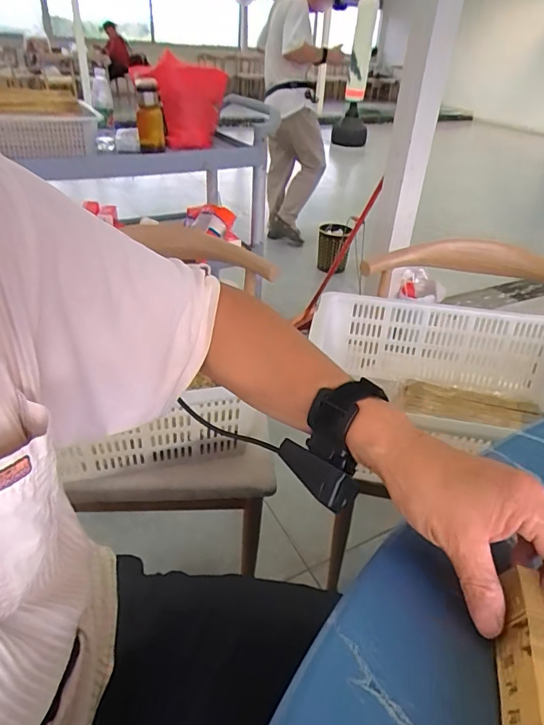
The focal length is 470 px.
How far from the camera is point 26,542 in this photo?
27.6 centimetres

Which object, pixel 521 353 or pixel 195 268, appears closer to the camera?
pixel 195 268

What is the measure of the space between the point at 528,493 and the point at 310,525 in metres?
0.984

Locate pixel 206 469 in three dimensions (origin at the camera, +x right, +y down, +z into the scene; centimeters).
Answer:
(-11.4, 18.6, 81.2)

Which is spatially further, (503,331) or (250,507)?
(503,331)

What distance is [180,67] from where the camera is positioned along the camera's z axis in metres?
1.692

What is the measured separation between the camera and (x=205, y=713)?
0.468 metres

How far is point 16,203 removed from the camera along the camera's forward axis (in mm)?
260

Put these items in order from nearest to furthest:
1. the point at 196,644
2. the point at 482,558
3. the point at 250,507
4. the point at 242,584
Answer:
the point at 482,558 < the point at 196,644 < the point at 242,584 < the point at 250,507

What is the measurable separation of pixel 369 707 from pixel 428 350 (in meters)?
0.863

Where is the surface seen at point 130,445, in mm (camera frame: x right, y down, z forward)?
(-231, 136, 764)

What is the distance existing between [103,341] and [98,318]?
20 mm

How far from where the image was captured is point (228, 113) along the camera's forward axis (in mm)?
2044

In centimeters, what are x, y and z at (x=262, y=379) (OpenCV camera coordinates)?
(-0.9, 1.5, 40.3)

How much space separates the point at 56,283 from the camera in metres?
0.287

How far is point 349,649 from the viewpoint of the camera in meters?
0.287

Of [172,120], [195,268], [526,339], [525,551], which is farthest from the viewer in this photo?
[172,120]

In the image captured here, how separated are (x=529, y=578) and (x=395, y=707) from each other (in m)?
0.116

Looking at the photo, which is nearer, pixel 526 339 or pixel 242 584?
pixel 242 584

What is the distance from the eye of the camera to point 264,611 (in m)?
0.554

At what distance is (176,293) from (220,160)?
53.92 inches

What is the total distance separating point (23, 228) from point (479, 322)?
0.907 m

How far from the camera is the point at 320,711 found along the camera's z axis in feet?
0.862
